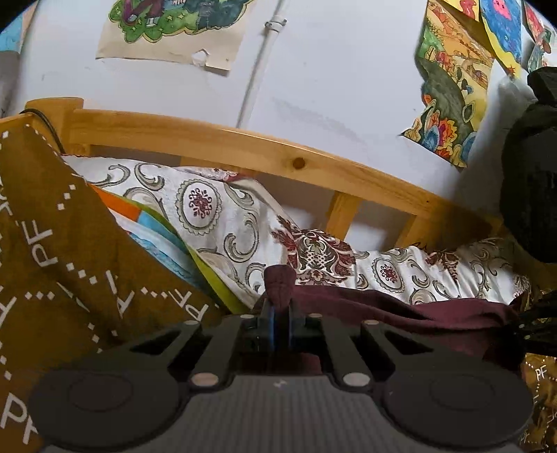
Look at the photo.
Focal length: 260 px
Seen from the camera, pixel (394, 138) lies at a depth of 45.7 centimeters.
The camera is separated from the wooden bed rail at (244, 146) by 35.8 centimeters.
Relative to the camera, pixel (276, 86) sits at a depth of 37.7 centimeters.
The estimated depth of pixel (193, 206) from the camera is 29.0 centimeters.
By my estimate, pixel (490, 244) is 44.7 centimeters from the camera.
The range from the camera to pixel (342, 226) is 45.5 centimeters.
